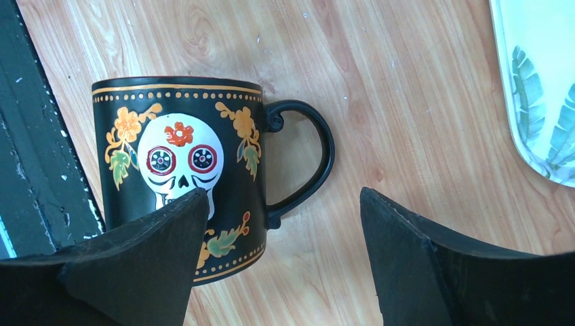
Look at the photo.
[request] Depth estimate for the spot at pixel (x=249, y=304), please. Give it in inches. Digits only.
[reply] 10.2
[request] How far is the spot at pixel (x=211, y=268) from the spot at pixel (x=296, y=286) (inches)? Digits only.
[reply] 4.4
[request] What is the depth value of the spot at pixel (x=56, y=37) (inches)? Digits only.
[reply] 10.7
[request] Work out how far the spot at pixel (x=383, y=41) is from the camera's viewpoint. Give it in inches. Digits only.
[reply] 8.2
